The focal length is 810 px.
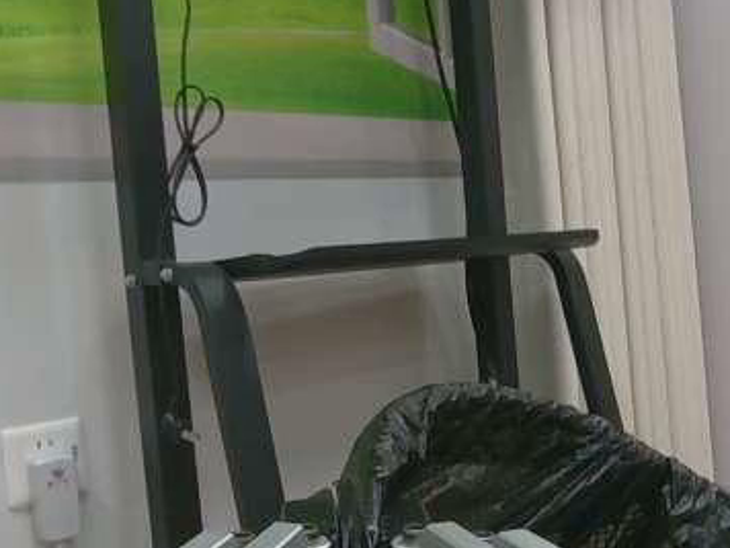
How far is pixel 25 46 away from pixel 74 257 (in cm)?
22.9

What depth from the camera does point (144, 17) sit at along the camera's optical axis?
0.789 m

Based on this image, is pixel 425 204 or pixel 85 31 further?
pixel 425 204

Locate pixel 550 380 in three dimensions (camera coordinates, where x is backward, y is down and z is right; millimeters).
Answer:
(-1181, 156, 266)

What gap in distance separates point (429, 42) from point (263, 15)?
0.965ft

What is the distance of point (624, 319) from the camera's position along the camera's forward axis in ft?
4.163

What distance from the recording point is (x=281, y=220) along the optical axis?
1052 millimetres

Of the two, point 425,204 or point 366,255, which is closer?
point 366,255

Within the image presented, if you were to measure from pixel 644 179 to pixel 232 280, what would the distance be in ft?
2.700

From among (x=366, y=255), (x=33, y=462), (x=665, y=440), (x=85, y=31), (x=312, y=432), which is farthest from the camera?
(x=665, y=440)

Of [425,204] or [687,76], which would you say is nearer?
[425,204]

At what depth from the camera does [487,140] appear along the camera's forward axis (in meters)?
1.127

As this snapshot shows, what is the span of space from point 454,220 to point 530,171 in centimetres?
13.6

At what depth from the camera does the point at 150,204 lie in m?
0.781

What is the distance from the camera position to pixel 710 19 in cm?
138.1

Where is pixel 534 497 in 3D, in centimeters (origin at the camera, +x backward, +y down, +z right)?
(-29.3, 8.2, 6.1)

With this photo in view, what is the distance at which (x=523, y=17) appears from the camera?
3.883 ft

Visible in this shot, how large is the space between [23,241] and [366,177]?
48.6 cm

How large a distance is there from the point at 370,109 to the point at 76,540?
68.6 centimetres

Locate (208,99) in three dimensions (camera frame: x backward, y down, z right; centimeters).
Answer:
(-91.5, -19.6, -17.8)

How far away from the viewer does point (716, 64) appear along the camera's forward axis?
138.1 centimetres

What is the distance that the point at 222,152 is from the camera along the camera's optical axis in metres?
1.000

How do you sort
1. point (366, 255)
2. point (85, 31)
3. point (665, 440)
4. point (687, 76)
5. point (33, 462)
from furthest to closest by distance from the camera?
point (687, 76)
point (665, 440)
point (85, 31)
point (33, 462)
point (366, 255)
